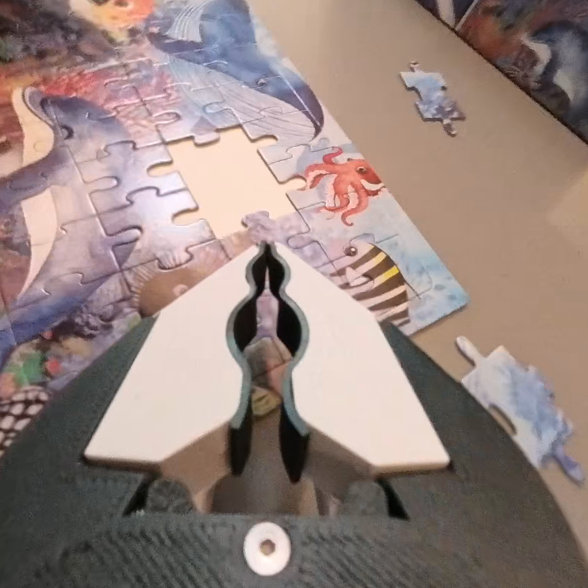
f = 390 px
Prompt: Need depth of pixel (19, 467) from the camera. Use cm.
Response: about 6.1 cm

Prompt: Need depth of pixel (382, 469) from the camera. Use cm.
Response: about 6.5 cm

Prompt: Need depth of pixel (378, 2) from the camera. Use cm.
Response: about 32.1 cm

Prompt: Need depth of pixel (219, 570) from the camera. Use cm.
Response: about 4.9 cm

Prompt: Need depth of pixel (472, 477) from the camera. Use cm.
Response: about 6.5 cm

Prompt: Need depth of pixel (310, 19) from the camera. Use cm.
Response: about 28.9 cm

